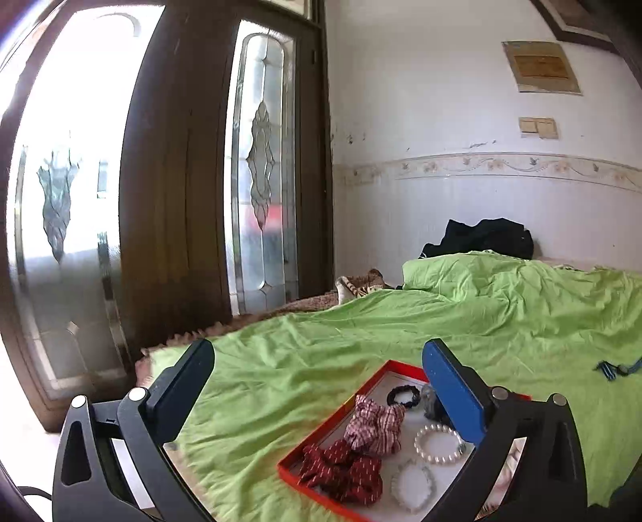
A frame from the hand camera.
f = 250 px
**ok so pixel (x=261, y=363) and pixel (x=124, y=148), which one is further away from the camera in this shot
Return JSON.**
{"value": "pixel (x=124, y=148)"}

**Can you see the tray? Return JSON.**
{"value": true}

